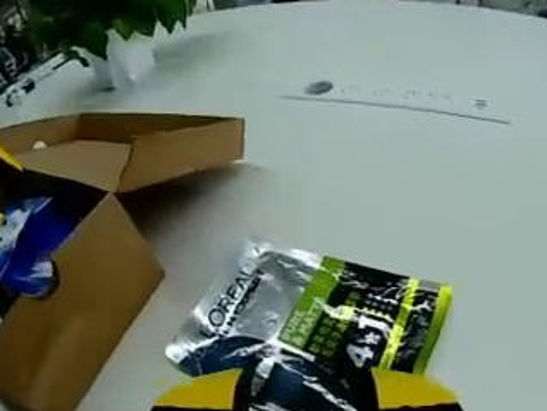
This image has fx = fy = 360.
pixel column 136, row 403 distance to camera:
204 mm
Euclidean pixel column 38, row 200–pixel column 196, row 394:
300 mm
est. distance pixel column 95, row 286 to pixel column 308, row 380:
149 mm
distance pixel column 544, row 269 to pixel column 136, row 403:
299 mm
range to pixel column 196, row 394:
90 mm
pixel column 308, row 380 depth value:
194 mm
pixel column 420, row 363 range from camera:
184 mm
